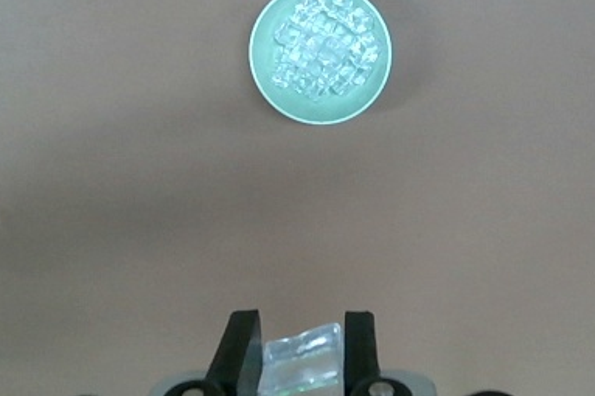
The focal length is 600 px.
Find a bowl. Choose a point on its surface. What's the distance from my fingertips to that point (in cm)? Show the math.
Where the fingertips would meet: pixel (301, 344), depth ≈ 16.4 cm
Bowl: pixel (261, 55), depth ≈ 58.1 cm
Forward = object depth − fingertip depth = 58.1 − 16.4 = 41.7 cm
Right of the fingertips ≈ -6.5 cm
Down from the fingertips ≈ -12.7 cm
Total distance = √(forward² + right² + down²) = √(41.7² + (-6.5)² + (-12.7)²) = 44.1 cm
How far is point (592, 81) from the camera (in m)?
0.605
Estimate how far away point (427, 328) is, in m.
0.679
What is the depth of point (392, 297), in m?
0.673
